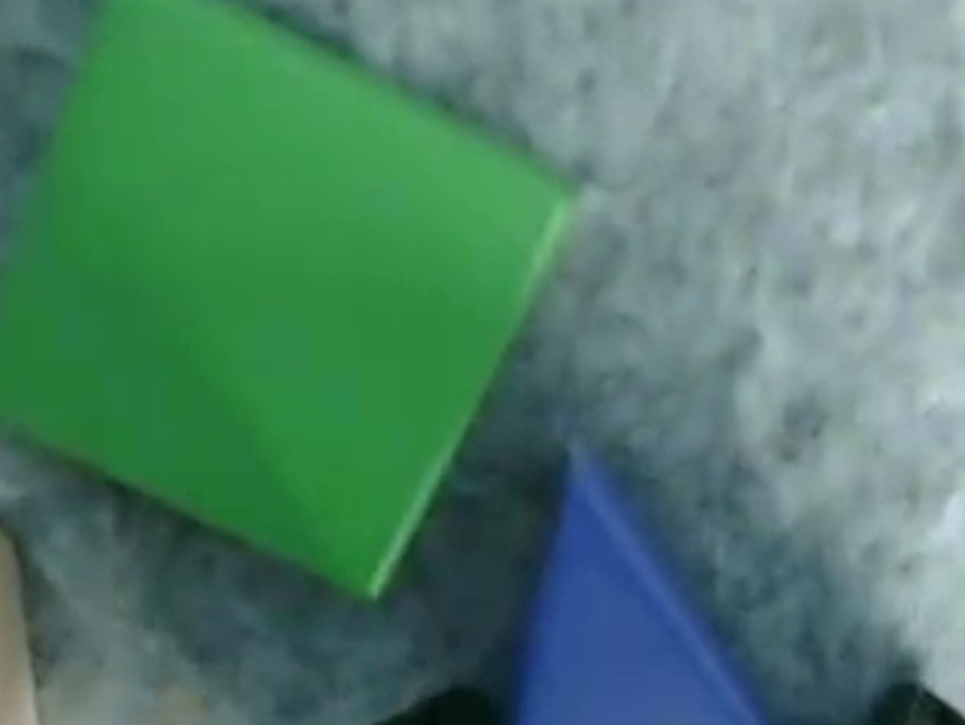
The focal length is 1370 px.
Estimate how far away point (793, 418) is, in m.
0.110
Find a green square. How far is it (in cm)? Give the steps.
Location: (266, 287)
Edges: (40, 176), (484, 384)
Apparent size = √((484 − 40)² + (384 − 176)²) = 490 px
Physical size ≈ 3.4 cm
Distance from the camera = focal length × physical size / apparent size = 1370 × 3.4 / 490 = 9.5 cm
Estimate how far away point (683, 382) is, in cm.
10.9
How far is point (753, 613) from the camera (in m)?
0.115
